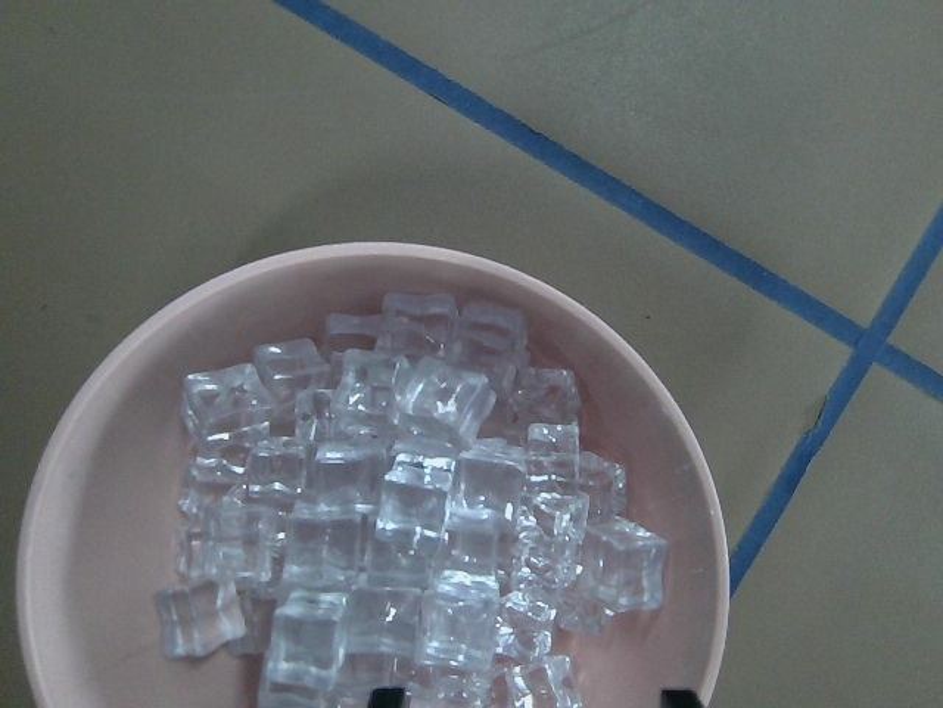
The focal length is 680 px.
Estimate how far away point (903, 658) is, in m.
0.302
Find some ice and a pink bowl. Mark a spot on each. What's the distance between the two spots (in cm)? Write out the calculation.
Ice: pixel (201, 615), depth ≈ 24.1 cm
Pink bowl: pixel (96, 542), depth ≈ 21.7 cm
Gap across the image ≈ 4.1 cm
Depth gap = 24.1 - 21.7 = 2.4 cm
Straight-line distance = √(gap across the image² + depth gap²) = √(4.1² + 2.4²) = 4.8 cm
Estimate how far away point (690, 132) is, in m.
0.286
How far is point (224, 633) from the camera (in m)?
0.244
